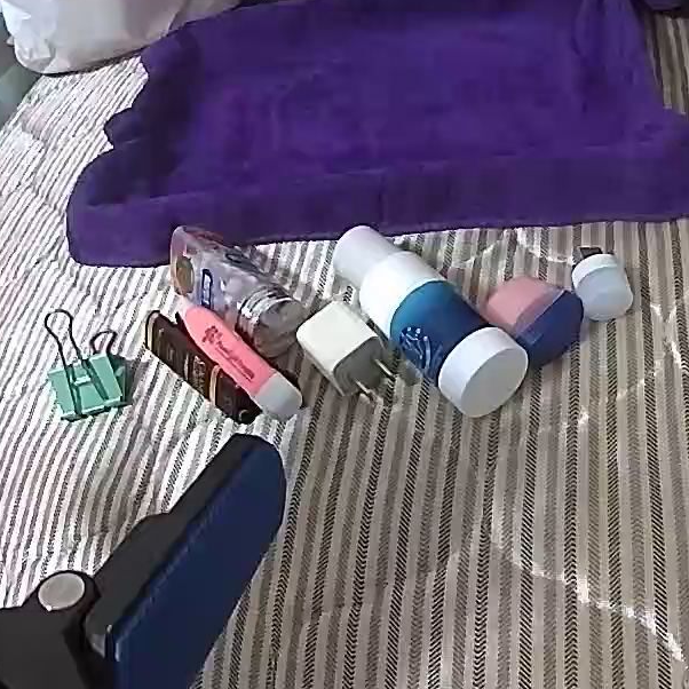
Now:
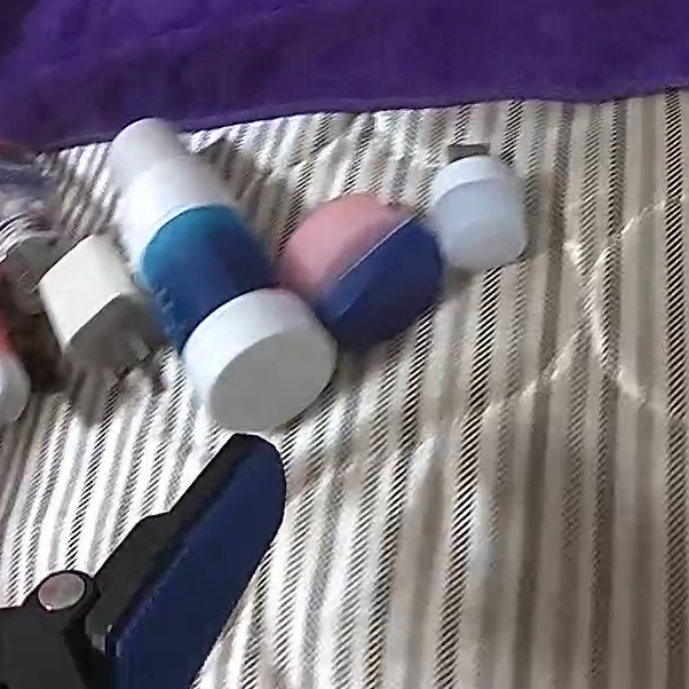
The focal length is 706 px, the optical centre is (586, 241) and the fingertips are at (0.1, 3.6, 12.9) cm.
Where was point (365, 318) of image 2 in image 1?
[545, 346]
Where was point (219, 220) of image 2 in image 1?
[448, 289]
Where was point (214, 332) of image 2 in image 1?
[462, 352]
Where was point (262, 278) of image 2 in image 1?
[483, 322]
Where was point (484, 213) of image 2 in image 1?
[608, 287]
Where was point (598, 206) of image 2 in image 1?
[668, 282]
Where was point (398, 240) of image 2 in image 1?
[561, 302]
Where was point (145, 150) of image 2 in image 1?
[377, 246]
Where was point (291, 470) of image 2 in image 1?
[500, 438]
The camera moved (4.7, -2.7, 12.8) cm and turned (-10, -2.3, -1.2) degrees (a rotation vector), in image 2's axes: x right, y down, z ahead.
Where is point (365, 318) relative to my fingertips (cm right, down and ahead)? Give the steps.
In image 1: (545, 346)
Lens distortion: small
Corrected for the turn = (545, 346) rotated by (10, 2.3, 1.2) degrees = (573, 221)
Parallax in x = 573 - 365 = 208 px
Pixels from centre = 573 - 586 = -13 px
Depth = (focal length * move right - pixels from centre * move ahead) / parallax = (706 * 4.7 - (-13) * 12.8) / 208 = (3318.2 - (-166.4)) / 208 = 3484.6 / 208 = 16.8 cm
Right of the camera: about -5.5 cm
Down from the camera: about 1.9 cm
Offset = (right, down, depth) - fingertips = (-5.5, 1.9, 16.8) - (0.1, 3.6, 12.9) = (-5.6, -1.7, 3.9) cm
Would the fingertips close on that exact spot? no
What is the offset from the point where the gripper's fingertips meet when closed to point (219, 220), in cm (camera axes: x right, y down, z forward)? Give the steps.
In image 1: (448, 289)
Lens distortion: too large to triangulate
Estimated depth: about 16.1 cm
Right of the camera: about -9.3 cm
Down from the camera: about -0.5 cm
Offset = (right, down, depth) - fingertips = (-9.3, -0.5, 16.1) - (0.1, 3.6, 12.9) = (-9.4, -4.1, 3.2) cm
Would the fingertips close on that exact spot? no
